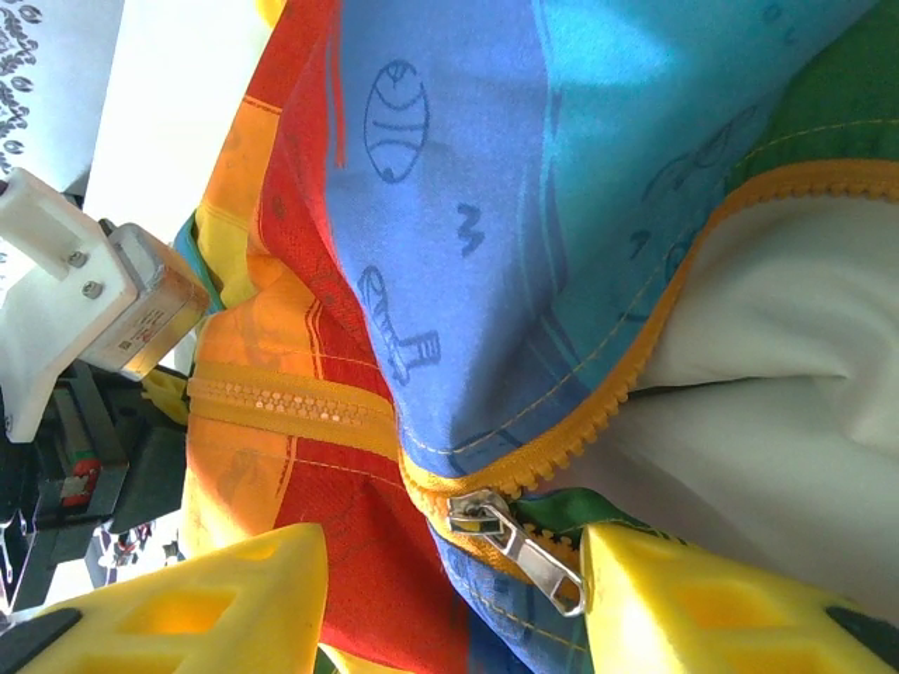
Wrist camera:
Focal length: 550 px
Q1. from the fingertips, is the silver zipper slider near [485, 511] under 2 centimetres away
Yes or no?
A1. yes

